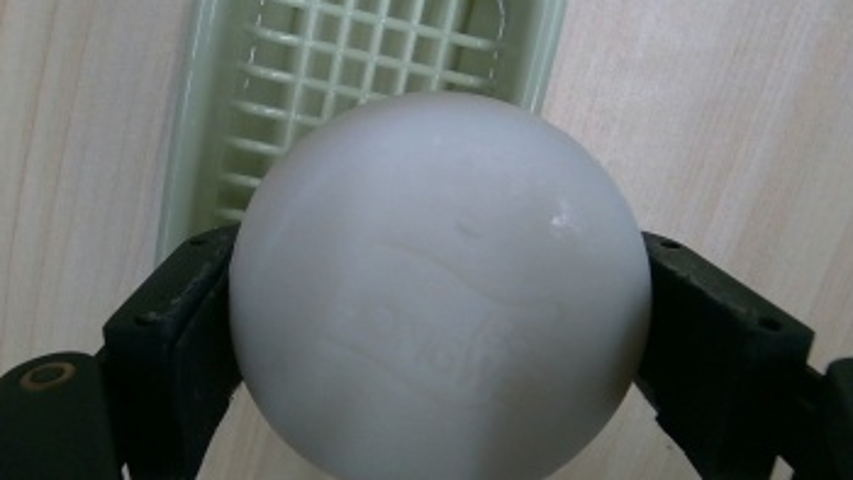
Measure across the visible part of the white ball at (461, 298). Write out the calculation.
True span ~ 6.1 cm
Endpoints: (232, 298), (649, 298)
Span in the image = 649 - 232 = 417 px
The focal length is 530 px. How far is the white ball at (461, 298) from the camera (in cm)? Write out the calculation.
Depth = focal length * true span / span in the image = 530 * 6.1 / 417 = 7.8 cm
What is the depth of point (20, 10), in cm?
15.2
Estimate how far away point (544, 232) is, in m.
0.07
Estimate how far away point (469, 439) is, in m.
0.08
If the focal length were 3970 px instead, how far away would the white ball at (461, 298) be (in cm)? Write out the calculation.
Depth = focal length * true span / span in the image = 3970 * 6.1 / 417 = 58.1 cm
